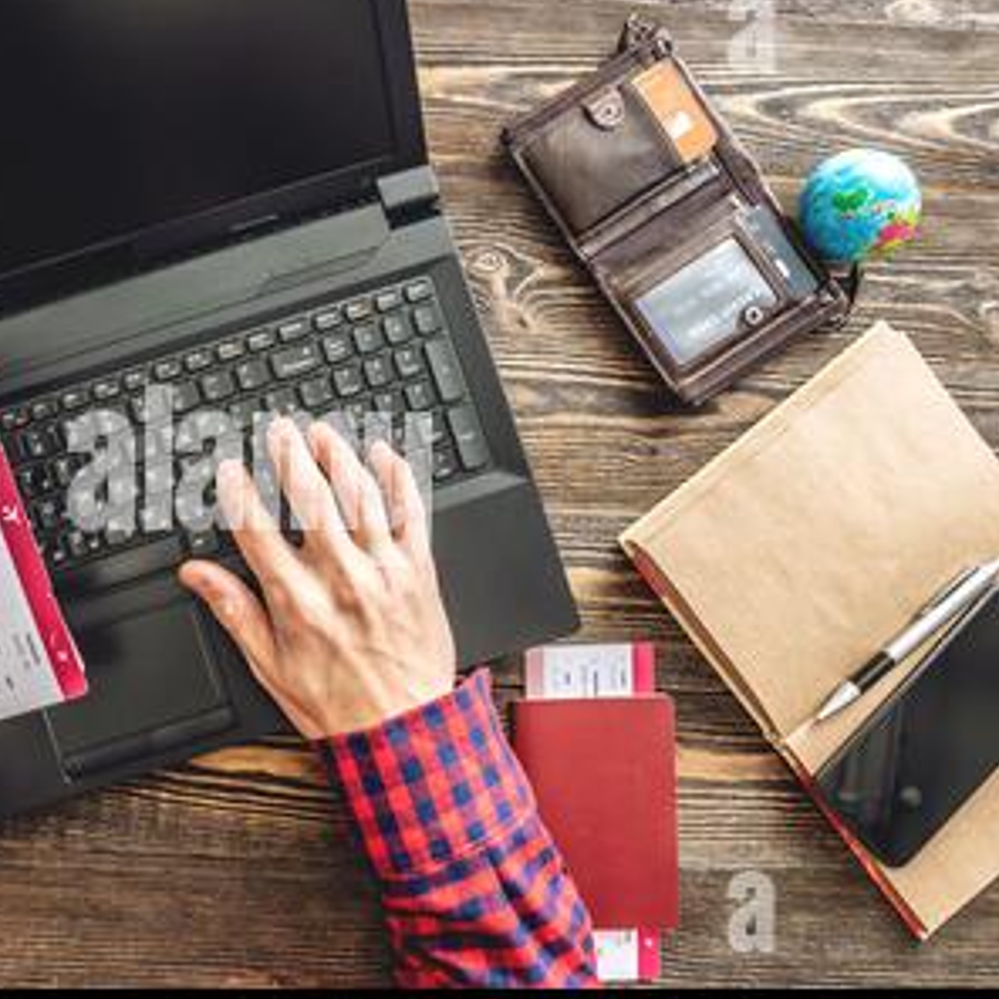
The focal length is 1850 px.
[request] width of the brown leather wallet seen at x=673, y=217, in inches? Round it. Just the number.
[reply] 4
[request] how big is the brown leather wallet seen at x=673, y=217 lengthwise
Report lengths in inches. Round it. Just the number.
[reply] 7
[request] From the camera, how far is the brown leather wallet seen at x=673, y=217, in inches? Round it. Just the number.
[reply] 37
